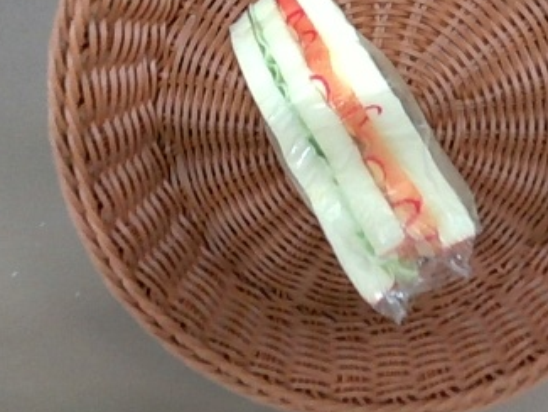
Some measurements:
- Report the depth value at the sandwich seen at (354, 159). Measure in inches.
- Approximately 9.5 inches.
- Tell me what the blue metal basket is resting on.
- The basket is brown and woven rather than blue metal, and it rests on a plain grey surface.
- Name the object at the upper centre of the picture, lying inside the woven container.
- It is a sandwich wrapped in clear plastic.
- How far into the scene is the spot at pixel (157, 331), counting from the camera in inches?
- Approximately 12.9 inches.
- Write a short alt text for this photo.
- A plastic-wrapped sandwich with red and green fillings lies in a round brown woven basket on a grey surface.
